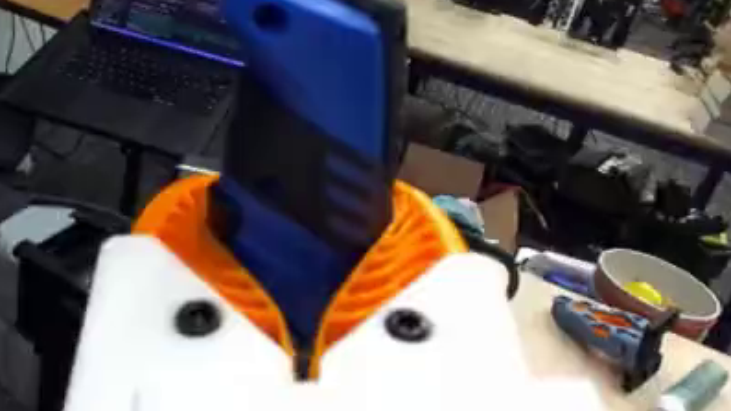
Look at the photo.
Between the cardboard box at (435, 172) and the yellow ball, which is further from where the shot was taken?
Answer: The cardboard box
